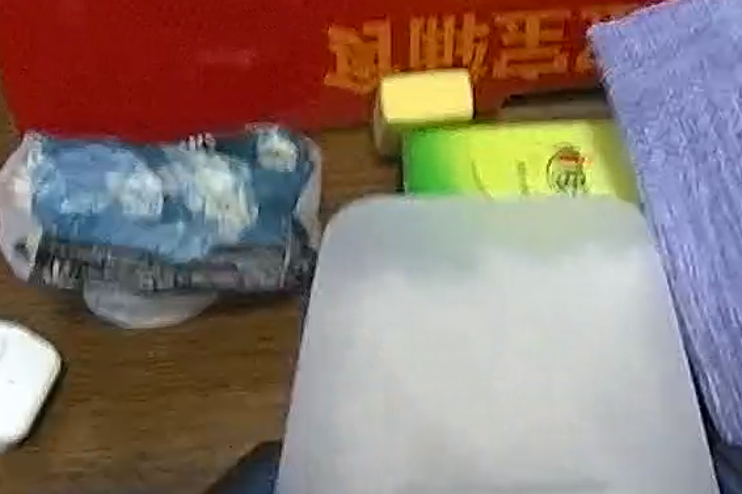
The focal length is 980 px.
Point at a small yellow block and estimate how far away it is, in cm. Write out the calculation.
Pixel: (418, 97)
Opposite edges: (372, 119), (473, 104)
Size in pixels = sqrt((473 - 372)**2 + (119 - 104)**2) = 102 px
Physical size ~ 2.3 cm
Depth = focal length * physical size / size in pixels = 980 * 2.3 / 102 = 22.1 cm
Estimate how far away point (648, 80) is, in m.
0.205
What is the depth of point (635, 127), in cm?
20.0
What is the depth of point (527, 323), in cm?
14.6
